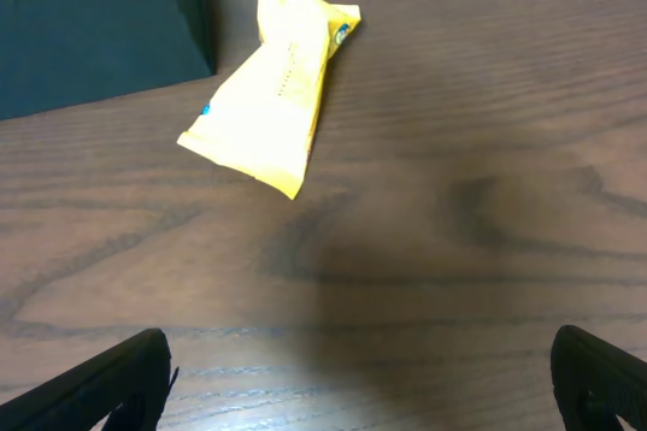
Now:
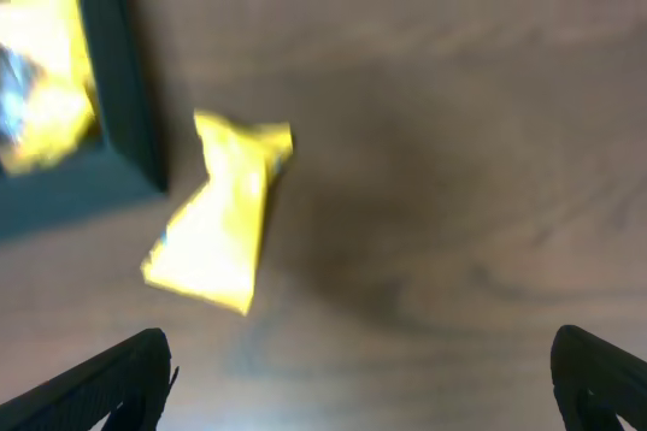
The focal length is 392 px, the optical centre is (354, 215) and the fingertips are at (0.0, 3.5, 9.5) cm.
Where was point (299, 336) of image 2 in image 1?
[354, 234]
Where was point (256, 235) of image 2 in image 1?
[312, 110]
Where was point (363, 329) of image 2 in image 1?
[435, 234]
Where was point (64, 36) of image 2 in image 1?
out of view
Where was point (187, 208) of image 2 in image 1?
[234, 72]
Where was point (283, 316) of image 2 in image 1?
[337, 209]
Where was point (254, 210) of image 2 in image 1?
[312, 79]
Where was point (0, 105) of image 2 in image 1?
out of view
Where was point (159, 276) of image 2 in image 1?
[194, 144]
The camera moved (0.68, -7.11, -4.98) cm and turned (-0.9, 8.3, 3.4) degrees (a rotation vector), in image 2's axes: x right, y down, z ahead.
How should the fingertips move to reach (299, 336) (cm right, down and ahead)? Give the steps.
Same point in image 1: (354, 234)
Lens distortion: small
Without the rotation = (354, 234) rotated by (0.9, -8.3, -3.4) degrees = (298, 230)
Shift in y = 230 - 336 = -106 px
Pixels from centre = 230 - 215 = 15 px
Depth = (focal length * move down - pixels from centre * move ahead) / shift = (392 * (-7.11) - 15 * (-4.98)) / (-106) = (-2787.12 - (-74.7)) / (-106) = -2712.42 / (-106) = 25.6 cm
Right of the camera = (x - centre x) * depth / focal length = (299 - 354) * 25.6 / 392 = -3.6 cm
Down from the camera = (y - centre y) * depth / focal length = (336 - 215) * 25.6 / 392 = 7.9 cm
Offset = (right, down, depth) - fingertips = (-3.6, 7.9, 25.6) - (0.0, 3.5, 9.5) = (-3.6, 4.4, 16.1) cm
Between the fingers? no
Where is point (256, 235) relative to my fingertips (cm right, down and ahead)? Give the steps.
Same point in image 1: (312, 110)
Lens distortion: small
Without the rotation = (312, 110) rotated by (0.9, -8.3, -3.4) degrees = (246, 105)
Shift in y = 105 - 235 = -130 px
Pixels from centre = 105 - 215 = -110 px
Depth = (focal length * move down - pixels from centre * move ahead) / shift = (392 * (-7.11) - (-110) * (-4.98)) / (-130) = (-2787.12 - 547.8) / (-130) = -3334.92 / (-130) = 25.7 cm
Right of the camera = (x - centre x) * depth / focal length = (256 - 354) * 25.7 / 392 = -6.4 cm
Down from the camera = (y - centre y) * depth / focal length = (235 - 215) * 25.7 / 392 = 1.3 cm
Offset = (right, down, depth) - fingertips = (-6.4, 1.3, 25.7) - (0.0, 3.5, 9.5) = (-6.4, -2.2, 16.2) cm
Between the fingers? no
